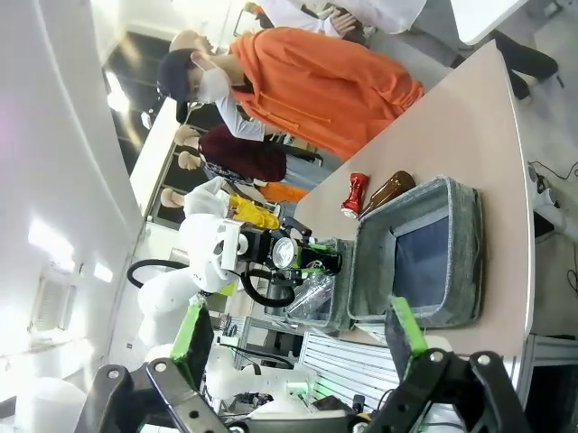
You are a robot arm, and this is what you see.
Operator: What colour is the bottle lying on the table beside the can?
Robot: Brown
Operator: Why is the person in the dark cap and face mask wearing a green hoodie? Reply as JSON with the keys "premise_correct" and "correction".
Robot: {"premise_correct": false, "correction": "The hoodie is orange, not green."}
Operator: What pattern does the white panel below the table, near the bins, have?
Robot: Parallel ridges or slats
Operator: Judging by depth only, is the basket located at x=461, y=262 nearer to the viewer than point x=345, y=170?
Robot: Yes.
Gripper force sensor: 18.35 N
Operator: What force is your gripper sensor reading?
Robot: My gripper force sensor reads 18.35 N.
